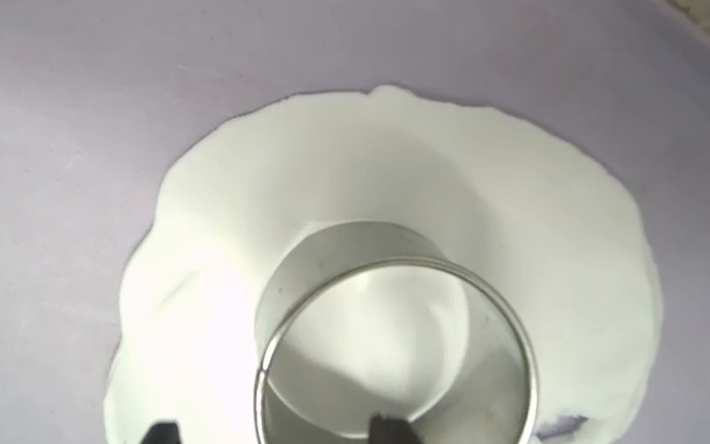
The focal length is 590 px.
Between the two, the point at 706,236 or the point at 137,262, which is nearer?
the point at 137,262

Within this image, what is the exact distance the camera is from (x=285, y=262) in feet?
0.59

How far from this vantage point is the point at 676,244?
209 millimetres

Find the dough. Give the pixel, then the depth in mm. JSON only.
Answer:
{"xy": [211, 240], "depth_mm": 178}

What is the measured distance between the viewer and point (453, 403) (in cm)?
19.8

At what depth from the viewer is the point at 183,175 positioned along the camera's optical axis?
0.17m

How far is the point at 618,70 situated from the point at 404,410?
4.68 inches

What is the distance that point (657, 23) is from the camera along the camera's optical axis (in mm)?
185

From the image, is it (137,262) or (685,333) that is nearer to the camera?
(137,262)

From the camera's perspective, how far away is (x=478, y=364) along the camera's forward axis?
19.4 cm

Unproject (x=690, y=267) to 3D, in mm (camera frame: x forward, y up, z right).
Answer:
(212, -11, 104)

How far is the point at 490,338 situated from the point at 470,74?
74 millimetres

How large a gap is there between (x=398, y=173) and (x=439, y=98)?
25 millimetres

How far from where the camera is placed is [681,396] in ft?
0.73

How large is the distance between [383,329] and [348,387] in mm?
20

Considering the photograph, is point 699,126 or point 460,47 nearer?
point 460,47

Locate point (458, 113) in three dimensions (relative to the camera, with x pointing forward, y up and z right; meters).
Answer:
(0.184, 0.032, 0.030)

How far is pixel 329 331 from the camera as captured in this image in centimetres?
19.0
